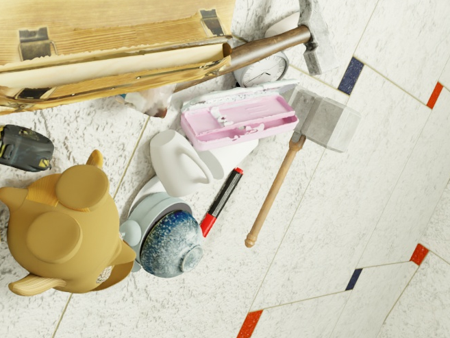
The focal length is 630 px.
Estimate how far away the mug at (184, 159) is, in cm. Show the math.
Edges: (158, 132), (195, 191)
True size parallel to the image plane ≈ 10.6 cm
Size in the image = sqrt((195 - 158)^2 + (191 - 132)^2) = 70 px
Depth = focal length * true size / size in the image = 630 * 10.6 / 70 = 95.4 cm
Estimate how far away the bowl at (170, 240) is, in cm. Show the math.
Edges: (173, 210), (173, 277)
True size parallel to the image plane ≈ 10.5 cm
Size in the image = 277 - 210 = 67 px
Depth = focal length * true size / size in the image = 630 * 10.5 / 67 = 98.7 cm
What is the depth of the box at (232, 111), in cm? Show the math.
Edges: (182, 129), (292, 107)
True size parallel to the image plane ≈ 18.0 cm
Size in the image = sqrt((292 - 182)^2 + (129 - 107)^2) = 112 px
Depth = focal length * true size / size in the image = 630 * 18.0 / 112 = 101.2 cm
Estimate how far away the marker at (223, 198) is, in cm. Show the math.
Edges: (240, 167), (201, 232)
True size parallel to the image plane ≈ 14.2 cm
Size in the image = sqrt((240 - 201)^2 + (232 - 167)^2) = 76 px
Depth = focal length * true size / size in the image = 630 * 14.2 / 76 = 117.7 cm
